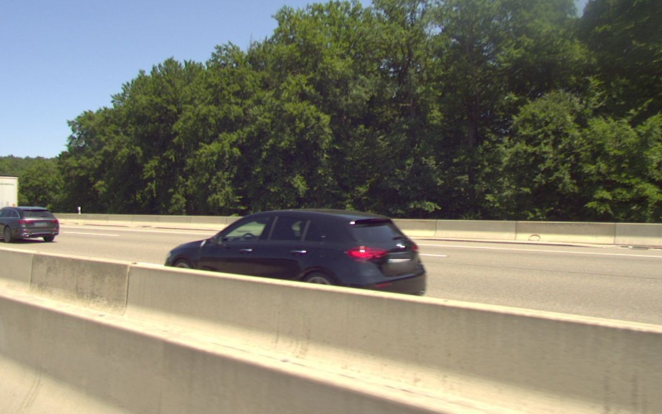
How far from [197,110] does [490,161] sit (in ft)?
102

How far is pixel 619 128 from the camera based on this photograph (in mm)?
38023

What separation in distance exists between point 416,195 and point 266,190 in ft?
47.9

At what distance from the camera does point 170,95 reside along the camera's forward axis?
70723 millimetres

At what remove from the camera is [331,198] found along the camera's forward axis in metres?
58.4

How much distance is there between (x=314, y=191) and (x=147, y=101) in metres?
26.1

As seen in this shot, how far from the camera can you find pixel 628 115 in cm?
4040

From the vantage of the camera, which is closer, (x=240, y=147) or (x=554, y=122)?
(x=554, y=122)

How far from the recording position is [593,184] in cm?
3924

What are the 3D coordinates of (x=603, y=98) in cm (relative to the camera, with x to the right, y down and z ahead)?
(1913, -751, 4030)

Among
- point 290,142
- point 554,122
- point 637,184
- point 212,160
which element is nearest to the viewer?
point 637,184

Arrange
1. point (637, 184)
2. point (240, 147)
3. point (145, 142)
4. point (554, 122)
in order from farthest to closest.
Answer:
1. point (145, 142)
2. point (240, 147)
3. point (554, 122)
4. point (637, 184)

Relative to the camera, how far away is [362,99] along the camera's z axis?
50128mm

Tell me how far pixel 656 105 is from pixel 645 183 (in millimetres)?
9606

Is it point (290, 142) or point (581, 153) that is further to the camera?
point (290, 142)

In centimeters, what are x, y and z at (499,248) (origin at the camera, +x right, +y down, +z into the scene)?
(591, 141, 2009)

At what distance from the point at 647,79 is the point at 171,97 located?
5329 centimetres

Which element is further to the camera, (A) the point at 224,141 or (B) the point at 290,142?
(A) the point at 224,141

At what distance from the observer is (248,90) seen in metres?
59.0

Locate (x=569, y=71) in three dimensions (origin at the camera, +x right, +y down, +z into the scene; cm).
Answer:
(2411, -1345, 5767)

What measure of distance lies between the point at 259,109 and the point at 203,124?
9.17 metres

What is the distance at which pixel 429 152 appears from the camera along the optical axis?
173ft

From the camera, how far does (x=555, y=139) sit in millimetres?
41132
